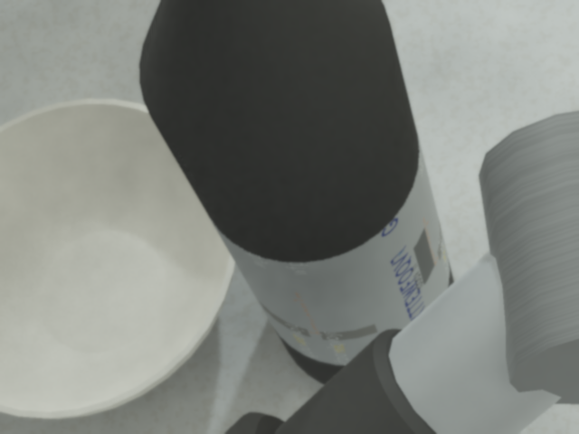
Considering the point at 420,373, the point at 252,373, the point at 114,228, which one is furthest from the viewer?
the point at 114,228

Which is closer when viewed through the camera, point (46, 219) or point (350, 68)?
point (350, 68)

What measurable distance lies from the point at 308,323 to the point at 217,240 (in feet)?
0.37

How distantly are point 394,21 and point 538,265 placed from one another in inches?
14.15

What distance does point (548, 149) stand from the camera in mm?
422

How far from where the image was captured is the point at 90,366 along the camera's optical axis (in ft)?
2.27

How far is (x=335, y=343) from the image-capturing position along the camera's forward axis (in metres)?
0.60

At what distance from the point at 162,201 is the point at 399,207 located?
0.713ft

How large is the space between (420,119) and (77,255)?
0.620ft

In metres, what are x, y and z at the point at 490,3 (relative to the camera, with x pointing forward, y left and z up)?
(0.743, -0.106, 0.113)

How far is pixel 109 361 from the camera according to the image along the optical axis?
0.69m

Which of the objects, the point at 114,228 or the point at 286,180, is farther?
the point at 114,228

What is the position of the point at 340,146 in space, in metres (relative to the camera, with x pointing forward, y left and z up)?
(0.462, -0.017, 0.023)

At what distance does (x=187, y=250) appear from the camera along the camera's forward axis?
0.71 m

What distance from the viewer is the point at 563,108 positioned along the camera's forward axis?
70.8 centimetres

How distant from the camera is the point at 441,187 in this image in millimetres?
703

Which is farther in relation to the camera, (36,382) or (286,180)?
(36,382)

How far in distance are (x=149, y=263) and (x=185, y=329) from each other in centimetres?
4.8

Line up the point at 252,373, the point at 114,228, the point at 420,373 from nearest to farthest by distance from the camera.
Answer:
1. the point at 420,373
2. the point at 252,373
3. the point at 114,228

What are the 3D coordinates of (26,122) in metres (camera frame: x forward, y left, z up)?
(0.706, 0.132, 0.047)

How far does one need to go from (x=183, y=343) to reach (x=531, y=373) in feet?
0.93

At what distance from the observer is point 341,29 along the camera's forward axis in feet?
1.47

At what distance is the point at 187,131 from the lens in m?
0.46
